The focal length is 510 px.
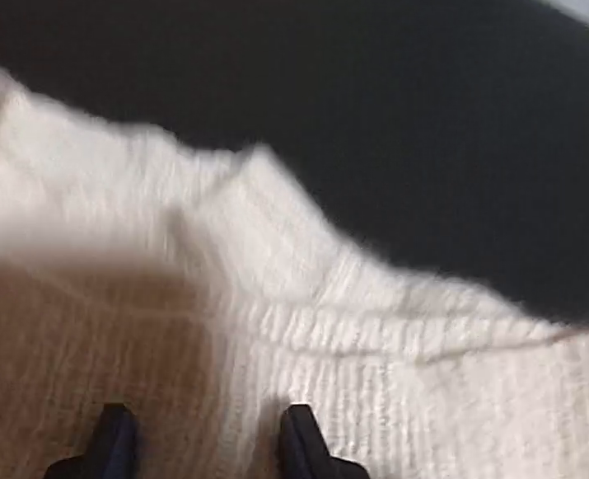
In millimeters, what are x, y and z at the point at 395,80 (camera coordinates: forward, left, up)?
(230, -50, 76)

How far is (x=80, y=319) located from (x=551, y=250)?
179 mm

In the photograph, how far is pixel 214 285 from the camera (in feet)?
0.484

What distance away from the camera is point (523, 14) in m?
0.295

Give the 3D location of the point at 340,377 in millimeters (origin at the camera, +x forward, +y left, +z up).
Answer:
(135, -13, -37)

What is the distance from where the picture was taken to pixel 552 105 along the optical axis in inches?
9.75

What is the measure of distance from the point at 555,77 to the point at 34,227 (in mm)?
285

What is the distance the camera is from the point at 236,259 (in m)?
0.154

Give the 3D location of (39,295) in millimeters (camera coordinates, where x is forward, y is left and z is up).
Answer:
(137, 76, -16)

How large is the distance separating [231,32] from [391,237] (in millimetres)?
131

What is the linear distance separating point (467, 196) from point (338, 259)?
70 mm

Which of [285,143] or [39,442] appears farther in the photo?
[285,143]

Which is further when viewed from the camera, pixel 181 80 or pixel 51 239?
pixel 181 80

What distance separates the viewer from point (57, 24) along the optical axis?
0.225m

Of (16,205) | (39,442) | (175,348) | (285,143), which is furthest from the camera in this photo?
(285,143)

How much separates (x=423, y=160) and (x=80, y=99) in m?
0.147

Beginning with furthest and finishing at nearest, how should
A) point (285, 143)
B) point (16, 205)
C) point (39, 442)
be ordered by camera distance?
point (285, 143) → point (16, 205) → point (39, 442)

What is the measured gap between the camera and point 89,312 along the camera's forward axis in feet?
0.444

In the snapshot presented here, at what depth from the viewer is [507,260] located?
182 mm

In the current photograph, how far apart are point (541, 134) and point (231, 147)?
157 millimetres

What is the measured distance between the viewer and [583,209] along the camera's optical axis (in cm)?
21.0

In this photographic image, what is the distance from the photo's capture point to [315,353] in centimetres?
13.9

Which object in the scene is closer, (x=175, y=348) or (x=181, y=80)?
(x=175, y=348)
